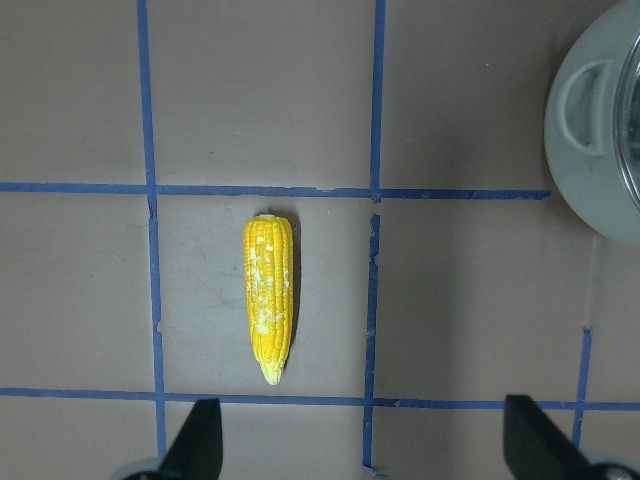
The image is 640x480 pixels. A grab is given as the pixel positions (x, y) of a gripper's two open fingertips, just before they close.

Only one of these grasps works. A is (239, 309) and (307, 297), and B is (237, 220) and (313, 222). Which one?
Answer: A

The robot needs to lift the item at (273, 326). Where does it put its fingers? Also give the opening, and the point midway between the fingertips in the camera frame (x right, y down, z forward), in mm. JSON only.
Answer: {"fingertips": [[241, 299], [303, 300]], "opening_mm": 68, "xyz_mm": [-57, 67, 505]}

